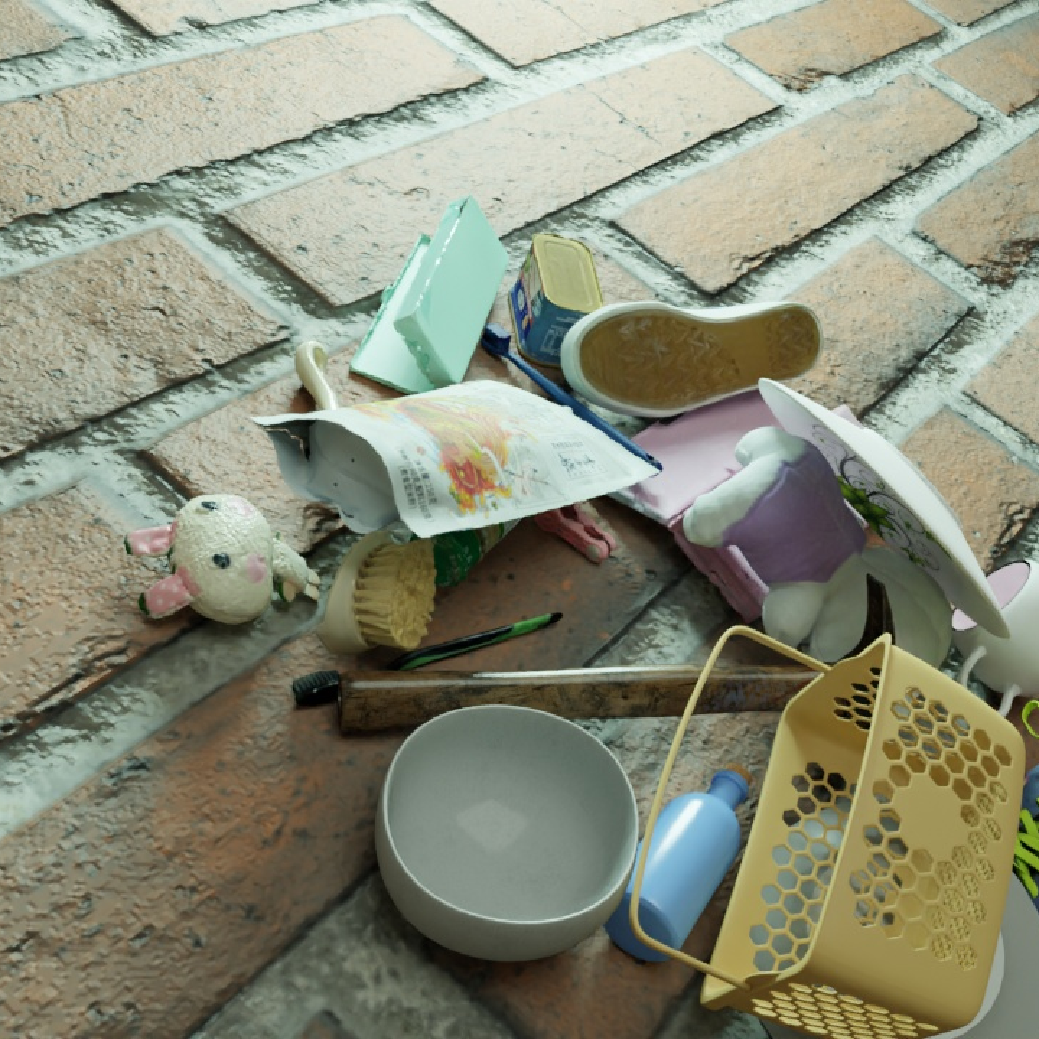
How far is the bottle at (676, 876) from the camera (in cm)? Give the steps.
Edges: (731, 769), (635, 959)
Real size across the view ~ 11.8 cm
Apparent size = sqrt((731 - 635)**2 + (959 - 769)**2) = 213 px
Focal length ~ 1320 px
Depth = focal length * real size / apparent size = 1320 * 11.8 / 213 = 73.1 cm
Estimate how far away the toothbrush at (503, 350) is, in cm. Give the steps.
Edges: (482, 330), (662, 465)
Real size across the view ~ 16.4 cm
Apparent size = sqrt((662 - 482)**2 + (465 - 330)**2) = 225 px
Depth = focal length * real size / apparent size = 1320 * 16.4 / 225 = 96.2 cm
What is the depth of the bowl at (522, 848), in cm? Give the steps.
Edges: (375, 830), (639, 830)
Real size across the view ~ 13.5 cm
Apparent size = 639 - 375 = 264 px
Depth = focal length * real size / apparent size = 1320 * 13.5 / 264 = 67.5 cm
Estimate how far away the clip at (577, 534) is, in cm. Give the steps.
Edges: (541, 513), (607, 558)
Real size across the view ~ 5.4 cm
Apparent size = sqrt((607 - 541)**2 + (558 - 513)**2) = 80 px
Depth = focal length * real size / apparent size = 1320 * 5.4 / 80 = 89.1 cm
